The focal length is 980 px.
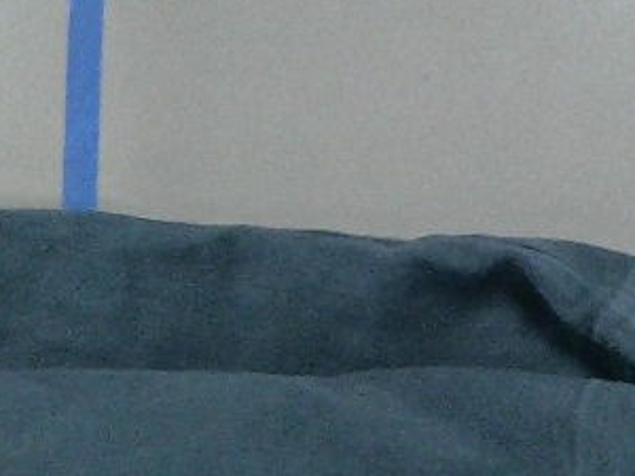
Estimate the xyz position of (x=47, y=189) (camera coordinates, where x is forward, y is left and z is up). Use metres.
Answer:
(0.263, 0.068, 0.012)

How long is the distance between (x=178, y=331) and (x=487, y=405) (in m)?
0.078

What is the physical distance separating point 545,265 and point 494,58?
53 millimetres

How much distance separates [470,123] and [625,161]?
1.48 inches

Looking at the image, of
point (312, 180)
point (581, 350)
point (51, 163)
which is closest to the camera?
point (581, 350)

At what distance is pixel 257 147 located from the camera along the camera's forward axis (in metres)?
0.247

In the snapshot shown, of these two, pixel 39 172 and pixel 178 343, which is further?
pixel 39 172

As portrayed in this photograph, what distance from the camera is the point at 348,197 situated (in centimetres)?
23.9

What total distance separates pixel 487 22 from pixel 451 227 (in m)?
0.051

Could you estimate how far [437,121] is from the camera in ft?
0.769

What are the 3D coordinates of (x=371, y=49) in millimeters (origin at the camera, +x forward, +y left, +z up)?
(242, -13, 46)

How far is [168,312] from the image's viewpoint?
244 mm

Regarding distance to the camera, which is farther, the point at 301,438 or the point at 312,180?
the point at 312,180

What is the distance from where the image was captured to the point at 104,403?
0.788 ft

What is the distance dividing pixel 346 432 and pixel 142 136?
0.306 ft

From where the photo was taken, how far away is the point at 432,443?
0.212m

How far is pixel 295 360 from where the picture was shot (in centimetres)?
23.2

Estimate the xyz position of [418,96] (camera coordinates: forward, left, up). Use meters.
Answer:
(0.237, -0.024, 0.034)

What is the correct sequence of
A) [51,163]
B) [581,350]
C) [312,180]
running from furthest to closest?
[51,163]
[312,180]
[581,350]

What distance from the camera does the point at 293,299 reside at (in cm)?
23.4

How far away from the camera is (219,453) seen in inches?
8.92

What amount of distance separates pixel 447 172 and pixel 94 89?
0.096 meters

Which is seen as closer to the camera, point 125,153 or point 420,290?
point 420,290
